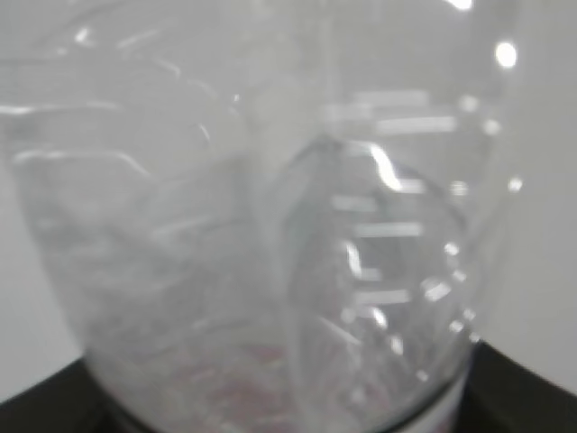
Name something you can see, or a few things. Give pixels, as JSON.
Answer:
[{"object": "bottle", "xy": [271, 226]}]

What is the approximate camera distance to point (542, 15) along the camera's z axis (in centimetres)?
30.5

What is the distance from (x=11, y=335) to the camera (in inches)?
9.39

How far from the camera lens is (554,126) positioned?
11.33 inches

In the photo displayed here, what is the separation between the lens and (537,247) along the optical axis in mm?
275

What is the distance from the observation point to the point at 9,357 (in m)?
0.241

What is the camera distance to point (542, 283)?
0.885ft

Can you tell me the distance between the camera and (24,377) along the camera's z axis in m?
0.246
